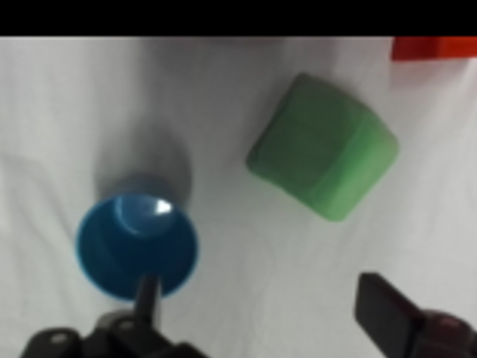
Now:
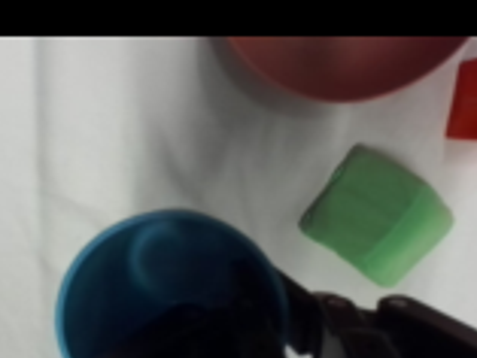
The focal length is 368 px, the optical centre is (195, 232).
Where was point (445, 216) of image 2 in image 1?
[389, 144]
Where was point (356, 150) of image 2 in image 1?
[300, 79]
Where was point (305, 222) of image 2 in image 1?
[251, 160]
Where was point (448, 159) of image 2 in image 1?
[394, 83]
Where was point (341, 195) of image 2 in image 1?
[286, 128]
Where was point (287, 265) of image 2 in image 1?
[234, 203]
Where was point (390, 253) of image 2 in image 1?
[335, 185]
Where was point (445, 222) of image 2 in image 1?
[390, 150]
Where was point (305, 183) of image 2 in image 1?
[250, 118]
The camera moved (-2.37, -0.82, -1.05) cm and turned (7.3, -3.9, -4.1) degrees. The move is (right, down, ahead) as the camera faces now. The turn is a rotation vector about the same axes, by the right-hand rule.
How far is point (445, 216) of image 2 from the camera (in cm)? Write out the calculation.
Match in image 1: (389, 144)
Lens distortion: small
With the camera's turn undone = (389, 144) rotated by (-7.3, 3.9, 4.1) degrees = (422, 205)
Disparity in x = 422 - 445 = -23 px
Pixels from centre = 422 - 195 = 227 px
Depth = (focal length * move right - pixels from centre * move ahead) / disparity = (368 * (-2.37) - 227 * (-1.05)) / (-23) = (-872.16 - (-238.35)) / (-23) = -633.81 / (-23) = 27.6 cm
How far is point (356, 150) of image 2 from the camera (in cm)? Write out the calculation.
Match in image 1: (300, 79)
Lens distortion: small
With the camera's turn undone = (300, 79) rotated by (-7.3, 3.9, 4.1) degrees = (331, 137)
Disparity in x = 331 - 356 = -25 px
Pixels from centre = 331 - 195 = 136 px
Depth = (focal length * move right - pixels from centre * move ahead) / disparity = (368 * (-2.37) - 136 * (-1.05)) / (-25) = (-872.16 - (-142.8)) / (-25) = -729.36 / (-25) = 29.2 cm
